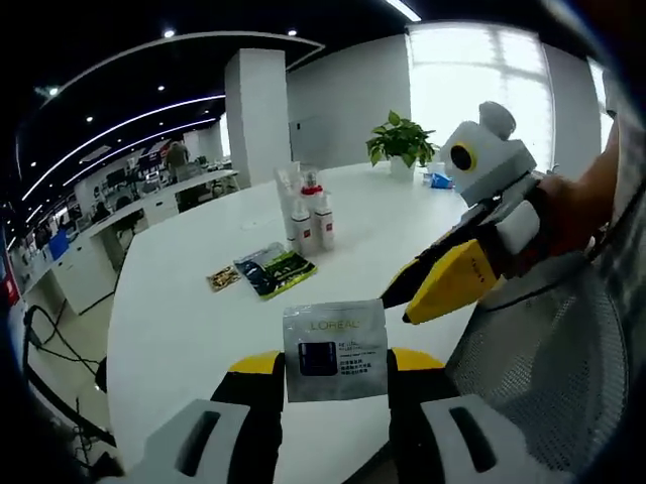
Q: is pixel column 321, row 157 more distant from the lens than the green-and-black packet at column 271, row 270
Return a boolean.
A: true
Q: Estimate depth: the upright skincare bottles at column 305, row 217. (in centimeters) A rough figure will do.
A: 39 centimeters
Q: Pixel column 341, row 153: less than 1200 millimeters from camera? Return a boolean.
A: false
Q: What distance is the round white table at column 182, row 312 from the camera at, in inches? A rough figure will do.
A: 12 inches
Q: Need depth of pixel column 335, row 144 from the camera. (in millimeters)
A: 2911 millimeters
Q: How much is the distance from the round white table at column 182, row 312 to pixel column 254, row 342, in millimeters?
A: 169 millimeters
